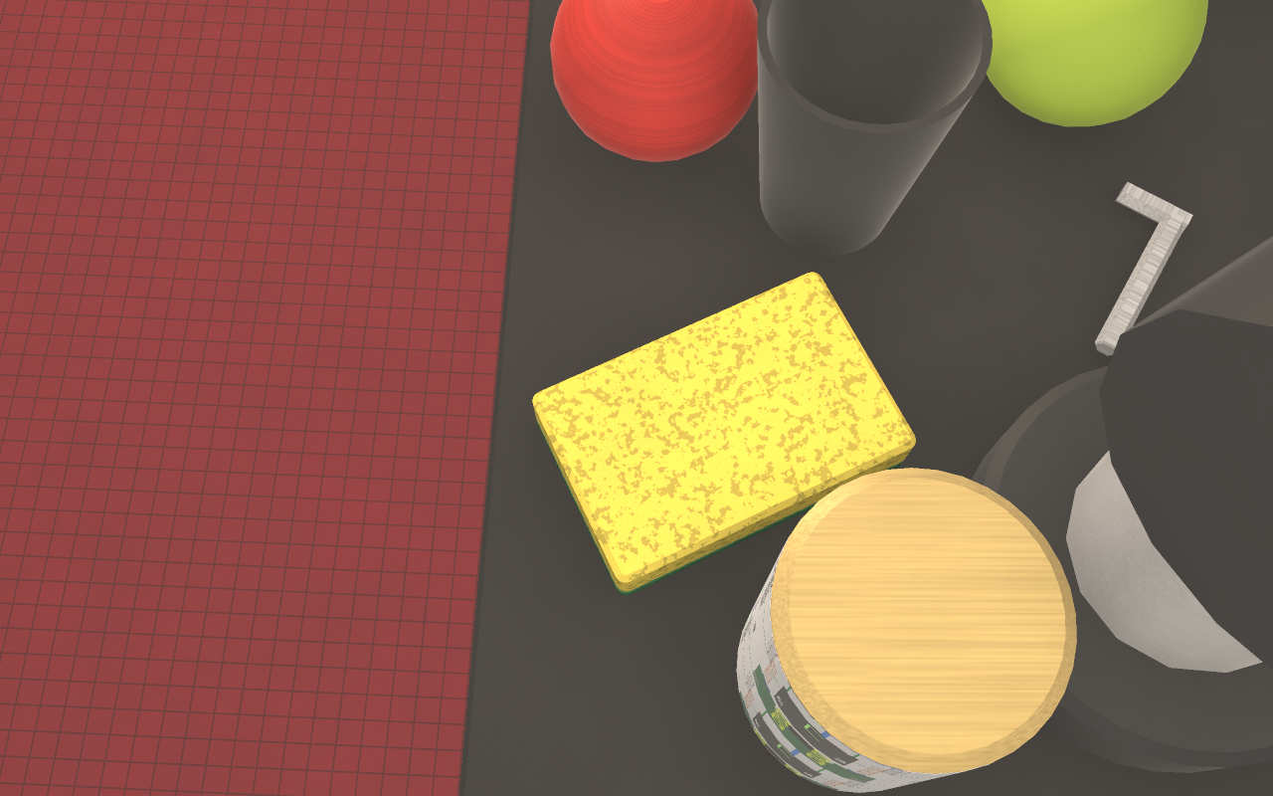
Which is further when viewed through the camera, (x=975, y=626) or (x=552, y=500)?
(x=552, y=500)

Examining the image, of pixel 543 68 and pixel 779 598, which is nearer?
pixel 779 598

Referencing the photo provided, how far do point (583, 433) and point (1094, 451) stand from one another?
163 mm

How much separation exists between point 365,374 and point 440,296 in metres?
0.10

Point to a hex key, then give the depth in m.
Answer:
(1147,263), 0.436 m

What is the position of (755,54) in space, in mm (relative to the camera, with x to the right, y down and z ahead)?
(41, -118, 417)

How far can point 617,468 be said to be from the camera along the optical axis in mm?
391

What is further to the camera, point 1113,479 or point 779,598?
point 1113,479

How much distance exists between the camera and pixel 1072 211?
17.81 inches

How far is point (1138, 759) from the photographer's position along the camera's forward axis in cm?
36.4

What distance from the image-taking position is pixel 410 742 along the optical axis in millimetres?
992

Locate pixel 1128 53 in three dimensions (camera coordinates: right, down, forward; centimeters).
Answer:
(16.5, -11.6, 40.7)

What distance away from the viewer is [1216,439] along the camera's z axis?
0.24m

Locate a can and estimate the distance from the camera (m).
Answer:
[906, 634], 0.288 m

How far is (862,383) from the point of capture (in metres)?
0.40

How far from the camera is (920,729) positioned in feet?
0.92

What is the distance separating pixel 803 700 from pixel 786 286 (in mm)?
169

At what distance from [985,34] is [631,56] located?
0.369ft

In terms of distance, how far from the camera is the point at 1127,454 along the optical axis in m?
0.27
